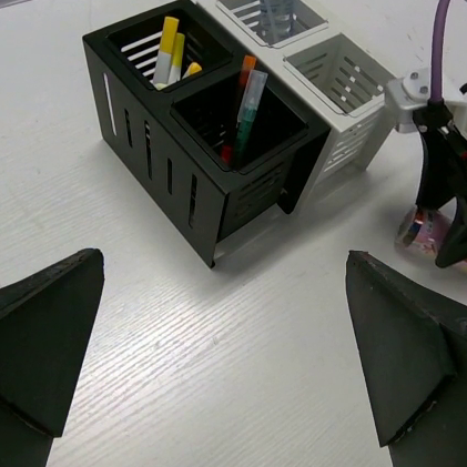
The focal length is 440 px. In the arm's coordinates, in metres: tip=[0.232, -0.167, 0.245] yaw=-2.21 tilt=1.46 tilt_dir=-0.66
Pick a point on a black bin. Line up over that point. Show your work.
Black bin: pixel (165, 134)
Going straight down, the gripper lands at: (186, 391)
Offset right in the picture ~ -0.033 m
Offset up in the picture ~ 0.153 m
Picture right, in the arm's axes = (cos(yaw), sin(yaw)) = (cos(-2.21), sin(-2.21)) = (-0.597, -0.803)
Picture up, in the arm's axes = (-sin(yaw), cos(yaw)) = (0.803, -0.597)
Move = offset right * picture right + offset up * picture up = -0.033 * (-0.597, -0.803) + 0.153 * (0.803, -0.597) = (0.143, -0.065) m
New position = tip + move = (0.232, -0.167) + (0.143, -0.065) = (0.375, -0.232) m
Length of the move = sqrt(0.143**2 + (-0.065)**2) = 0.157 m
Lined up to begin with (within 0.02 m)? 0.157 >= 0.02, so no
